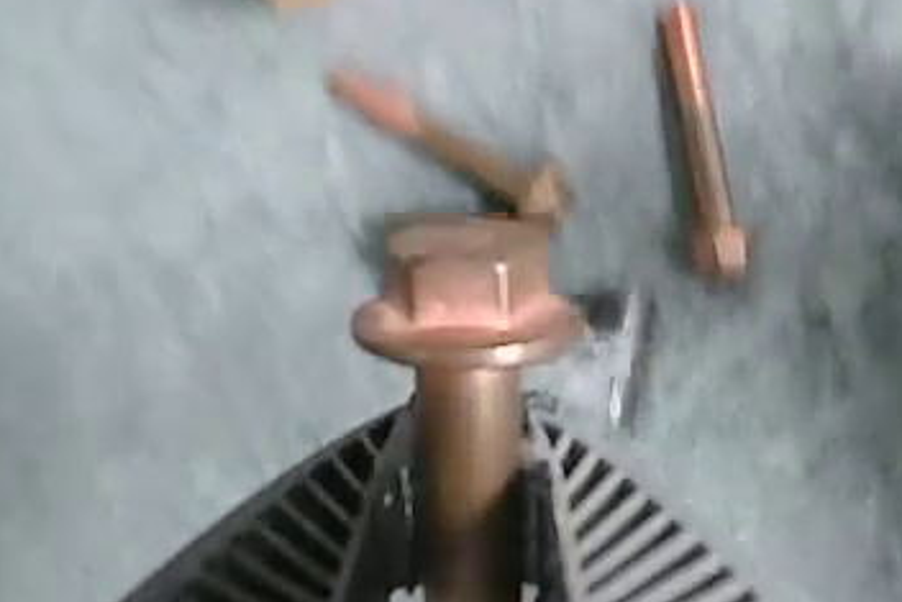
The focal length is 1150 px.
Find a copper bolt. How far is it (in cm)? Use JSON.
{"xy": [721, 247], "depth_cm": 29.0}
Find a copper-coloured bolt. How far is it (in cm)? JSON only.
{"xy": [470, 311], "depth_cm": 12.5}
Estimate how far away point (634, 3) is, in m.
0.308
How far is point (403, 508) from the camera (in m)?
0.124
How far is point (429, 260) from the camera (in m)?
0.125
